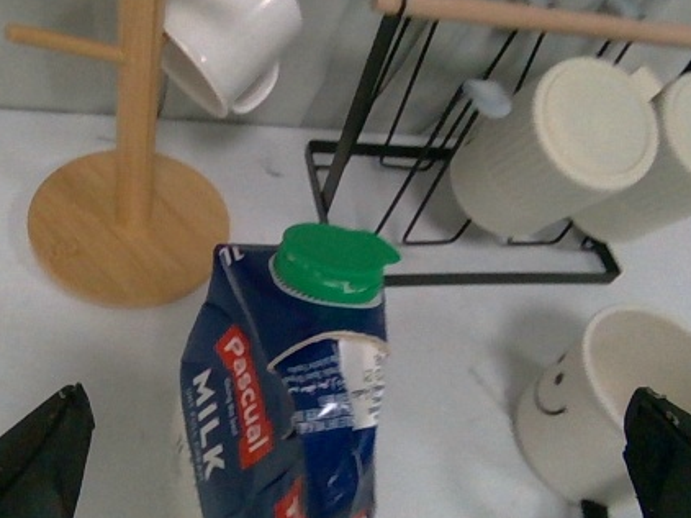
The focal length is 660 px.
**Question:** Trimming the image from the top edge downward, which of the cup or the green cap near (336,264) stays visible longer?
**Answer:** the green cap

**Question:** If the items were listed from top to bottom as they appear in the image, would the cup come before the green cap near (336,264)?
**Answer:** yes

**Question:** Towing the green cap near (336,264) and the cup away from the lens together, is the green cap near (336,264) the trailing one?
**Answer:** yes

